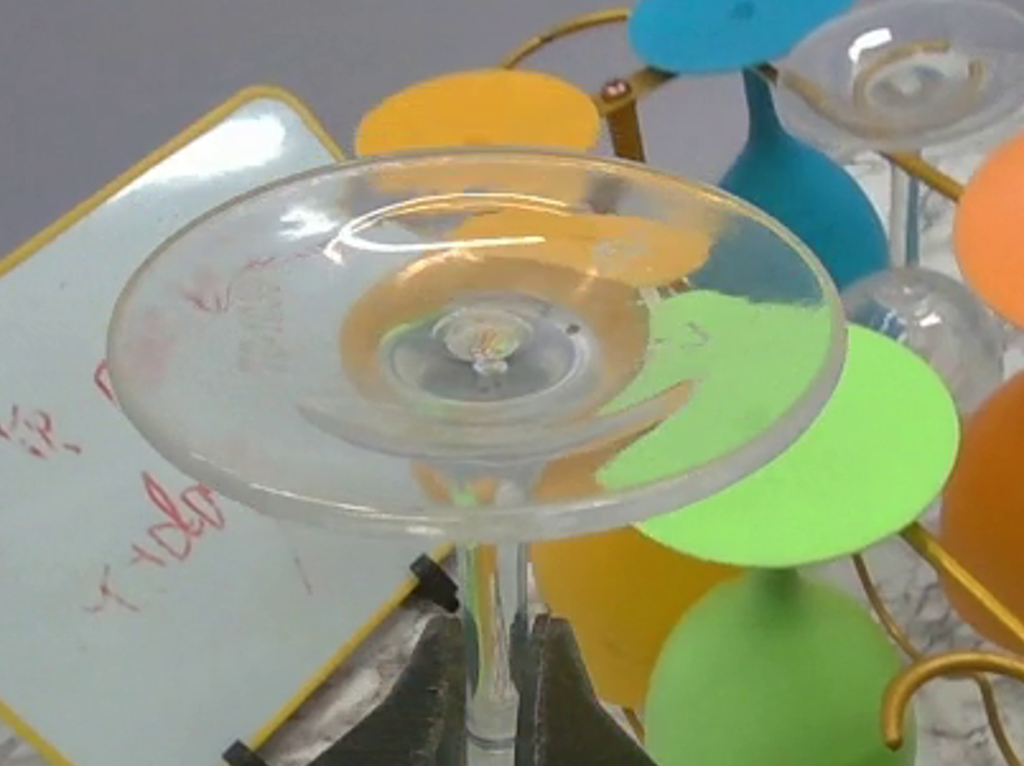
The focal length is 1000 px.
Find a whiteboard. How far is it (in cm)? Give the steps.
Location: (133, 617)
Edge pixels: (3, 263), (306, 691)
Apparent size = √((306 − 3)² + (691 − 263)²) = 524 px
Physical size ≈ 27.9 cm
Distance = focal length × physical size ÷ apparent size = 1000 × 27.9 ÷ 524 = 53.2 cm
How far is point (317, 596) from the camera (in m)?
0.58
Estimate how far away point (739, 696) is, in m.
0.26
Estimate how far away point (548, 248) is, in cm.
11.5
